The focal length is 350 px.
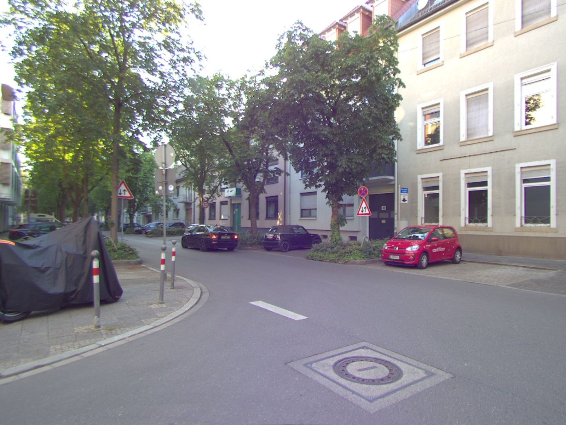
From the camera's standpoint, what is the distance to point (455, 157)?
1685 cm

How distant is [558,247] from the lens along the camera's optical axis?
13.3 meters

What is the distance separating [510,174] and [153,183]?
1440 centimetres

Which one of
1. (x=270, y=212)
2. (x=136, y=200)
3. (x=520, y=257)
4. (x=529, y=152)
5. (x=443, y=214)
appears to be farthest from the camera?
(x=136, y=200)

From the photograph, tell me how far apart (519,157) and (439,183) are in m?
3.79

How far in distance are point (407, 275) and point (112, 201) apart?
11.3 metres

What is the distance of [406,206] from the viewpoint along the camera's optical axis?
754 inches

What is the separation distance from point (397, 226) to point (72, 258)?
13.8 meters

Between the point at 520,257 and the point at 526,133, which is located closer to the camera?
the point at 520,257

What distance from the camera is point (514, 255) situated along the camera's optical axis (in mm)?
13714

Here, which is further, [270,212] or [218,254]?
[270,212]

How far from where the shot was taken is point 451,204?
669 inches

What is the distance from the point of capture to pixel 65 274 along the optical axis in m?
5.73

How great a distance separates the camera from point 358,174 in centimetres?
1808

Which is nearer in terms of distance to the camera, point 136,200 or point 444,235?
point 444,235

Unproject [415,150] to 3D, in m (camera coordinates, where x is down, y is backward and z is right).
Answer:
(-3.22, -18.73, 7.20)

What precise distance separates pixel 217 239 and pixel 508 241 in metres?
13.7

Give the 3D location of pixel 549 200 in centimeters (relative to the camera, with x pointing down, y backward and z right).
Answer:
(-46, -1360, 1065)

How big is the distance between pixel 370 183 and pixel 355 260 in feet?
31.0

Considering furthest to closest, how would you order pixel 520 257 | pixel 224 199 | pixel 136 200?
pixel 136 200 > pixel 224 199 > pixel 520 257

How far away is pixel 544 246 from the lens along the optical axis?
13654 mm

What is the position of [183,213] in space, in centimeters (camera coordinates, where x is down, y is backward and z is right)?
(9, -4962, -1412)

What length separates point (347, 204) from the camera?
2319 cm
